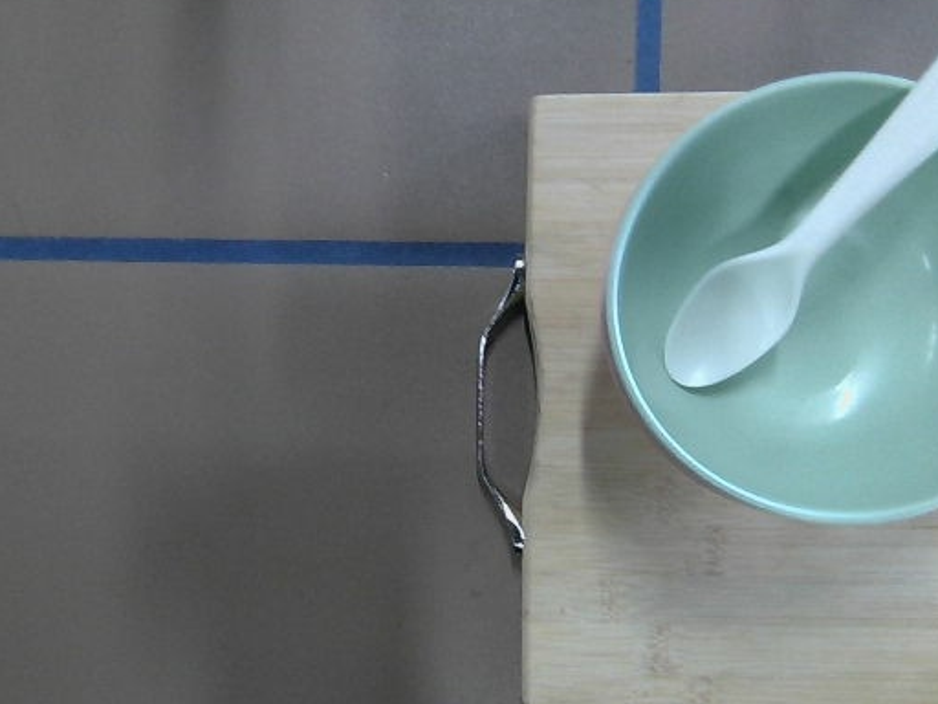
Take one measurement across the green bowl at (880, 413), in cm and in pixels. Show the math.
Actual size ≈ 13.5 cm
Opposite edges: (813, 76), (813, 519)
Size in pixels = 519 - 76 = 443 px
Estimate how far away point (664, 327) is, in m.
0.298
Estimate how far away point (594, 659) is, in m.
0.326
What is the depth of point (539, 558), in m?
0.328
